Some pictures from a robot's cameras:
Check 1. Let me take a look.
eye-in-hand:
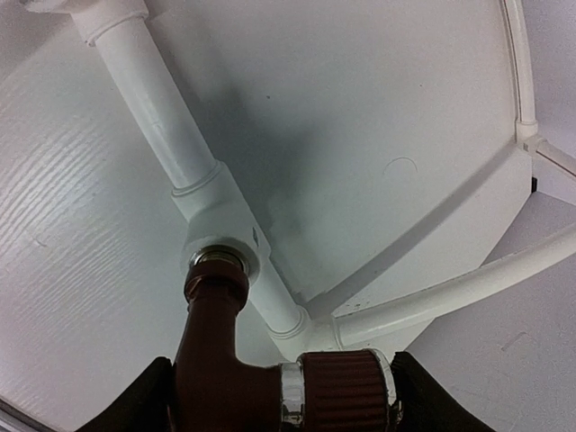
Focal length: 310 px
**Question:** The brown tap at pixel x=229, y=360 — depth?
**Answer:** Roughly 81 mm

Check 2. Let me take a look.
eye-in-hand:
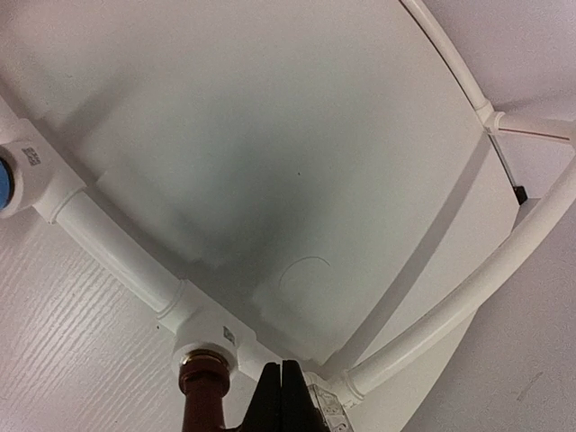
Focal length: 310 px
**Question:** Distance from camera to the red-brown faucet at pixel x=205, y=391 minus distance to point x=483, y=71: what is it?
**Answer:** Roughly -190 mm

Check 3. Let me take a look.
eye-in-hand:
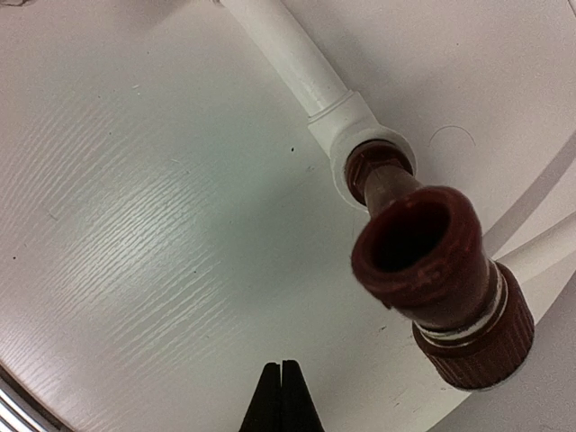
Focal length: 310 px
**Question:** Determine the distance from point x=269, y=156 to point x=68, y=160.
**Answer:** Roughly 122 mm

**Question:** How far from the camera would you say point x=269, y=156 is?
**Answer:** Roughly 175 mm

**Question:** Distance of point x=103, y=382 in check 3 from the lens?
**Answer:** Roughly 183 mm

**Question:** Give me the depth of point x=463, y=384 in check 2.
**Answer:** Roughly 304 mm

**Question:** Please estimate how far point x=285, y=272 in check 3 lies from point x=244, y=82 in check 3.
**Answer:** Roughly 116 mm

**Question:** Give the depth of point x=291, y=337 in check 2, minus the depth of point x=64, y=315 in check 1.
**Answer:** 76 mm

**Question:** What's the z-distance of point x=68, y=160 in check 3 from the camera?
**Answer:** Roughly 154 mm

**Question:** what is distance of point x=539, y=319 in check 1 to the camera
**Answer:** Roughly 318 mm

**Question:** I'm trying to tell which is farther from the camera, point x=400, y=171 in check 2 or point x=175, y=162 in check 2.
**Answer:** Point x=400, y=171 in check 2

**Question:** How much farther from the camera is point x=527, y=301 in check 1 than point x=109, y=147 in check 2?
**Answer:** 164 mm

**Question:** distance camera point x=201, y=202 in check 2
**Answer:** Roughly 208 mm

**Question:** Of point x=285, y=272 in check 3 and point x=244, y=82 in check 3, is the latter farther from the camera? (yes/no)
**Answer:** No

